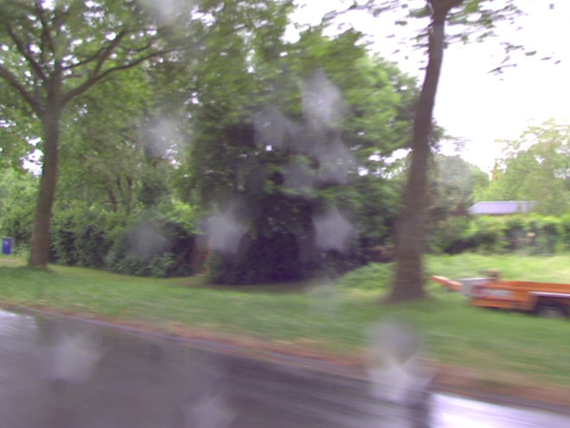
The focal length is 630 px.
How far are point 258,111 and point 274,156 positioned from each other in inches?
106

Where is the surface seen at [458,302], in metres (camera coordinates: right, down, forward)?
(2.65, 1.31, 9.48)

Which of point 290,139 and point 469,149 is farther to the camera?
point 469,149

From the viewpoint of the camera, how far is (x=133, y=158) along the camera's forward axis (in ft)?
113

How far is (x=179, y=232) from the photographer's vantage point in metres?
31.9

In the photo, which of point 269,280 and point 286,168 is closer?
point 286,168

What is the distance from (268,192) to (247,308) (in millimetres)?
12139

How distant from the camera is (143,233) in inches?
1280

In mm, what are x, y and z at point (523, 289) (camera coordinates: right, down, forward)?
(5214, 1603, 13463)

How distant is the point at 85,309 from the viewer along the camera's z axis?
10510 millimetres

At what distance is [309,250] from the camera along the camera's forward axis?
81.1ft

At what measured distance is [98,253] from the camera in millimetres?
38072

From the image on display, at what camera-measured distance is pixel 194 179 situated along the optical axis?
27447mm

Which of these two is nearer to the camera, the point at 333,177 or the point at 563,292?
the point at 563,292

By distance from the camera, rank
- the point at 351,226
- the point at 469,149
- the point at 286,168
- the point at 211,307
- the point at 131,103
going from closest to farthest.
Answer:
the point at 211,307, the point at 286,168, the point at 351,226, the point at 469,149, the point at 131,103

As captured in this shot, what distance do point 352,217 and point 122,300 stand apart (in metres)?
13.8

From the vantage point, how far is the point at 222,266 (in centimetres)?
2778

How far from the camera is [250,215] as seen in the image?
23.3 meters

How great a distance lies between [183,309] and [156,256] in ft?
76.0

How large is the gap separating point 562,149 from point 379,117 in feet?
59.2

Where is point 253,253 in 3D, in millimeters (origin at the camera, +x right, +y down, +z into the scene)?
(-1226, 1556, 25882)

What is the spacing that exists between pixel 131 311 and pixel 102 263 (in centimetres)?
2933

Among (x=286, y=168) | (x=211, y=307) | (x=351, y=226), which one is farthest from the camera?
(x=351, y=226)
